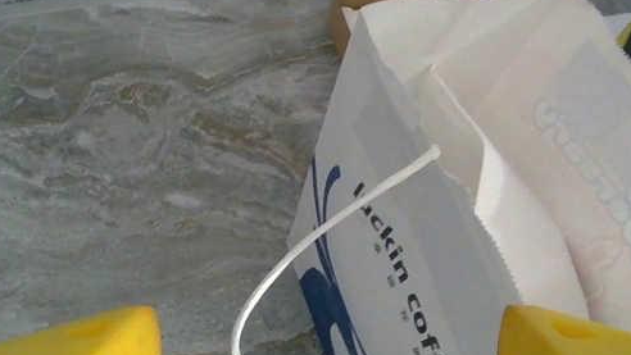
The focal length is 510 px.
[INFO] lateral correction for the bag at (420,262): right
